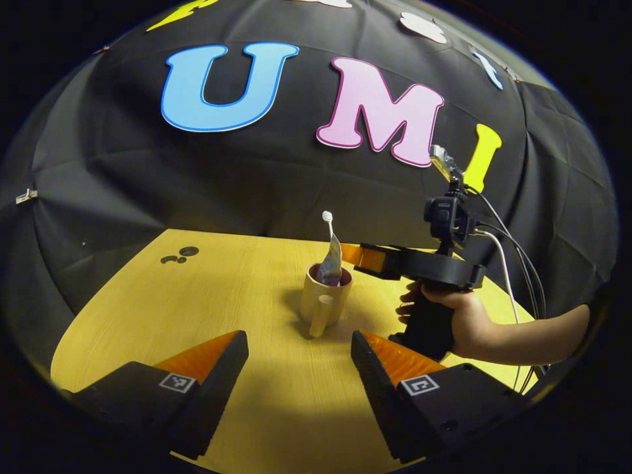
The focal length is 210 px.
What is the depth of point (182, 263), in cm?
44.5
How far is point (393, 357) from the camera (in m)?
0.098
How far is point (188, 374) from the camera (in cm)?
7.6
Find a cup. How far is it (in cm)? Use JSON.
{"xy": [322, 298], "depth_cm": 26.9}
